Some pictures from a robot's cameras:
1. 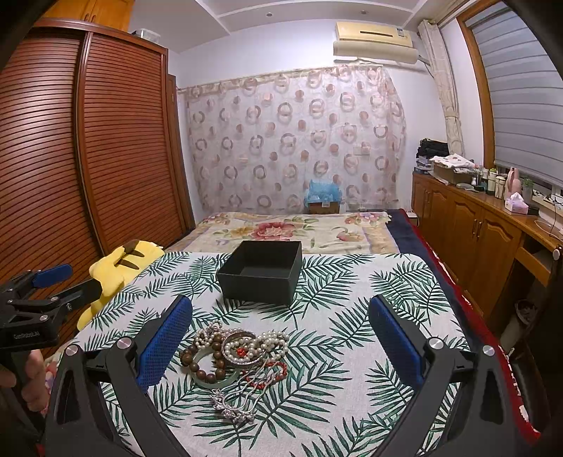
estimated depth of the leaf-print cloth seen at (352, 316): 30.6 cm.
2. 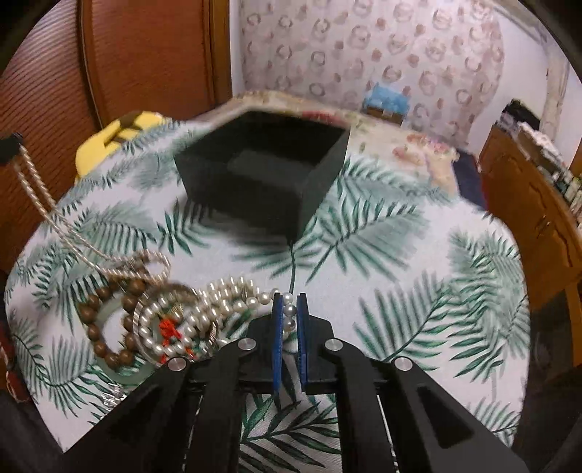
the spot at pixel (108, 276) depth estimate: 15.1 cm.
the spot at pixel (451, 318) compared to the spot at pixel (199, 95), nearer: The spot at pixel (451, 318).
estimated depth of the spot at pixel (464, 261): 17.6 cm.
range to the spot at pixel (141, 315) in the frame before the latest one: 33.9 cm.
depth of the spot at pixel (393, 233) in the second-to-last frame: 115.9 cm.
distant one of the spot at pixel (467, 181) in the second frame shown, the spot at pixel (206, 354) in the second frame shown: The spot at pixel (467, 181) in the second frame shown.
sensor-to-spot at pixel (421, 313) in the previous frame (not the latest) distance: 27.8 cm.
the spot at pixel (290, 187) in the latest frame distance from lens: 14.1 cm.
